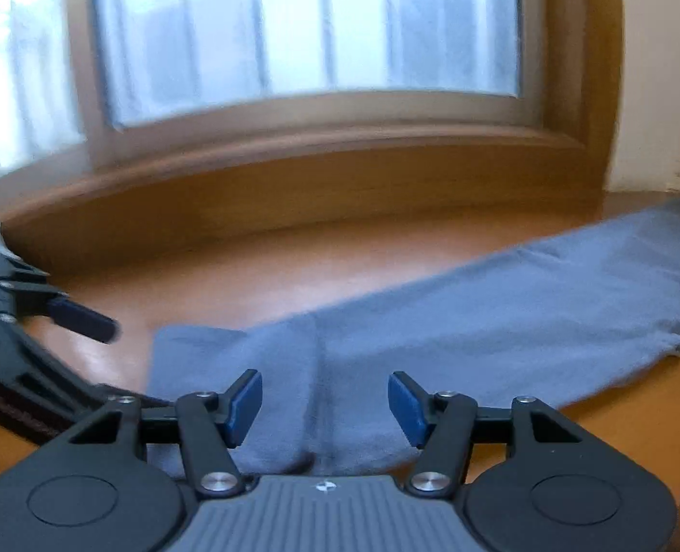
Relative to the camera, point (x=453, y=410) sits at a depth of 3.4 inches.
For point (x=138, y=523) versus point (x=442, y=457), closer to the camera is point (x=138, y=523).
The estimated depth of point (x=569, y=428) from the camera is 2.7 inches.
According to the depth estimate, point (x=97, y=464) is 2.0 inches from the camera.
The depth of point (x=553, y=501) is 1.8 inches.
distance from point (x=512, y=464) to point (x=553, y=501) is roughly 0.5 inches
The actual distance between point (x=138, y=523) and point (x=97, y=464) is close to 0.8 inches.
